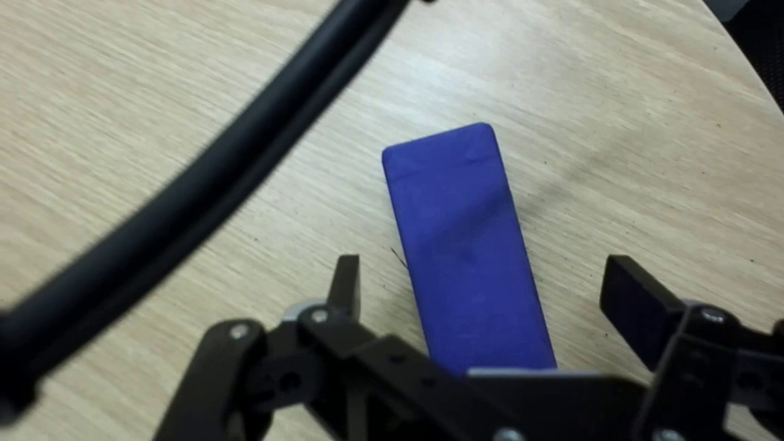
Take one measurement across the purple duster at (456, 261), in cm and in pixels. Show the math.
Actual size ≈ 4.8 cm
Edge pixels: (409, 274), (523, 243)
Size in the image = √((523 - 409)² + (274 - 243)²) = 118 px
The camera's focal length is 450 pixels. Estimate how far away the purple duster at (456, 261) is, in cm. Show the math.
Distance = focal length × actual size / size in the image = 450 × 4.8 / 118 = 18.3 cm
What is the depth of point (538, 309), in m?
0.18
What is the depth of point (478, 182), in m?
0.18
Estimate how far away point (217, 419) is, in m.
0.08
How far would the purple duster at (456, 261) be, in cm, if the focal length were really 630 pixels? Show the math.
Distance = focal length × actual size / size in the image = 630 × 4.8 / 118 = 25.6 cm
